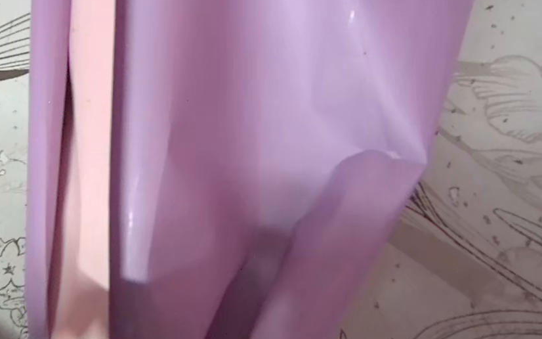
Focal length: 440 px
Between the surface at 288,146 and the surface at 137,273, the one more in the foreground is the surface at 137,273.
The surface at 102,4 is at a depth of 9.1 cm.
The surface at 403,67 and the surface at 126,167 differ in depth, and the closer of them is the surface at 126,167.
